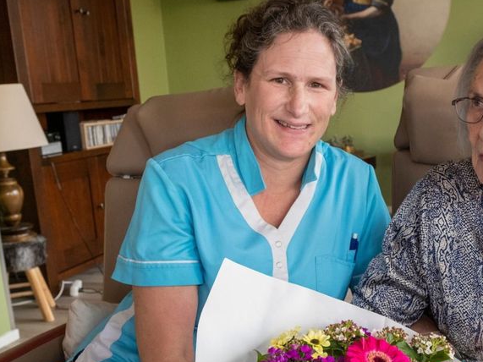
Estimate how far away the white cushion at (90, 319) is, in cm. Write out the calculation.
Edges: (116, 304), (65, 359)
True size ≈ 16.7 cm
Apparent size = √((116 − 65)² + (359 − 304)²) = 75 px
Focal length ≈ 650 px
Distance from the camera = focal length × true size ÷ apparent size = 650 × 16.7 ÷ 75 = 144.7 cm
